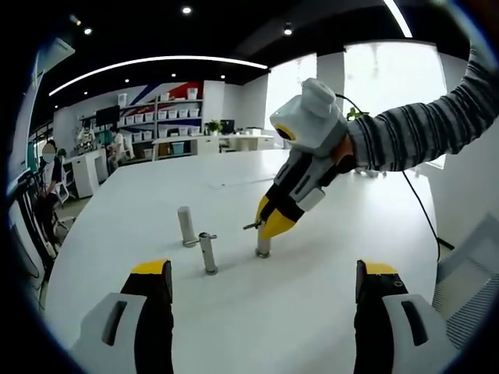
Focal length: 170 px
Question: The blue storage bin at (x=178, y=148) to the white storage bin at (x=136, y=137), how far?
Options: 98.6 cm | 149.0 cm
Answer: 149.0 cm

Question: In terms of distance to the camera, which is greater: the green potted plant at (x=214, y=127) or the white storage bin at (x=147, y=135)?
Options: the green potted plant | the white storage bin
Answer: the white storage bin

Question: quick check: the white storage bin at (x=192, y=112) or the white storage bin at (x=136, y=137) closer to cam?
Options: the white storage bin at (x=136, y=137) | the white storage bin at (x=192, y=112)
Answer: the white storage bin at (x=136, y=137)

